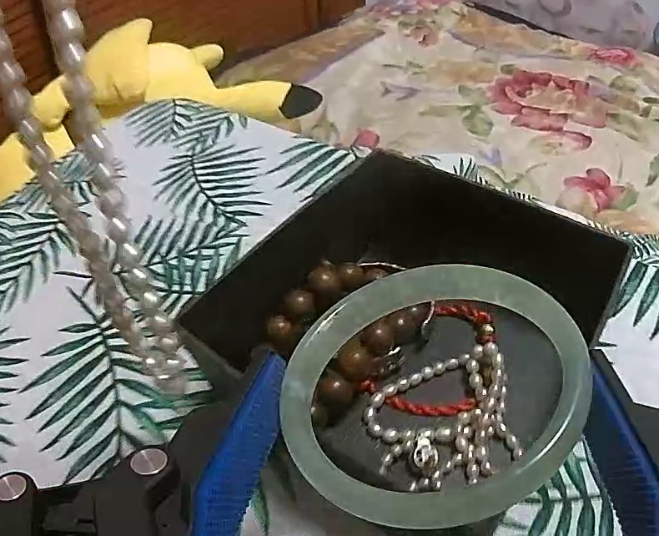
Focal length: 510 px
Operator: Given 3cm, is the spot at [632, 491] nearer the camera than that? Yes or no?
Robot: No.
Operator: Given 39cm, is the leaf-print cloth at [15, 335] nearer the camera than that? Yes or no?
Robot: Yes.
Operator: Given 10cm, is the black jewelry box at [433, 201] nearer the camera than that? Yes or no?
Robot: No.
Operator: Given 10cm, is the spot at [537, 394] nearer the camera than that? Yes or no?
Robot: No.
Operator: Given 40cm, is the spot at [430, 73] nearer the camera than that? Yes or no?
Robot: No.
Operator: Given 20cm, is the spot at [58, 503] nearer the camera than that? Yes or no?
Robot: Yes.
